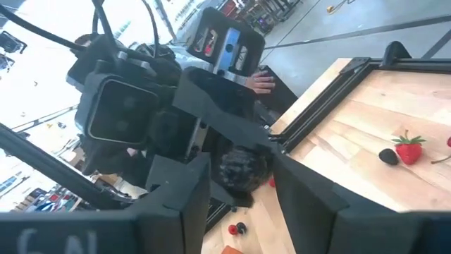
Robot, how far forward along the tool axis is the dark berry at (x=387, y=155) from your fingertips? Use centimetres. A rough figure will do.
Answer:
24 centimetres.
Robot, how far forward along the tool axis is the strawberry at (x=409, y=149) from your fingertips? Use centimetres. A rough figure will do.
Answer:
22 centimetres.
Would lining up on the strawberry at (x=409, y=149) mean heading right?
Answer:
yes
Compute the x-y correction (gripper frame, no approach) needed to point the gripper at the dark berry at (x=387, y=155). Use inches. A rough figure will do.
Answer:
It's 10 inches right and 5 inches down.
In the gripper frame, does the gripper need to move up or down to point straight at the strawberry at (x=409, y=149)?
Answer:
Move the gripper down.
